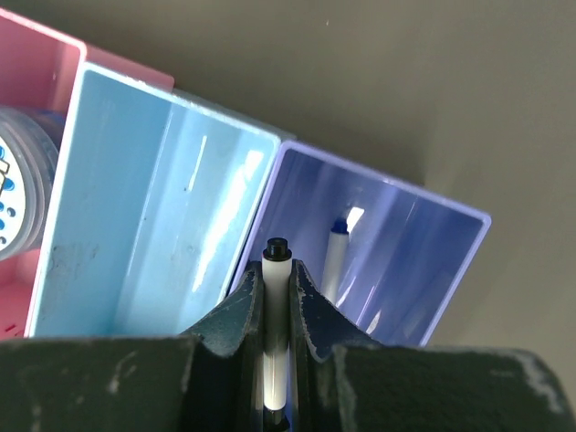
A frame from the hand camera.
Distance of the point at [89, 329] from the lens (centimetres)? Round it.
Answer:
about 21 cm
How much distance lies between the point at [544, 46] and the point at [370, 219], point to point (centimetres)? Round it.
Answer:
about 11 cm
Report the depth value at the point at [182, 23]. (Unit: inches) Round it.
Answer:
about 7 in
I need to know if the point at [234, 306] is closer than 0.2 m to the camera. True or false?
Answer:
true
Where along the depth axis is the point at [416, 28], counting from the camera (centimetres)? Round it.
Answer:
about 17 cm
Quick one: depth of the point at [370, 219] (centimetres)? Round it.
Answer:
about 19 cm
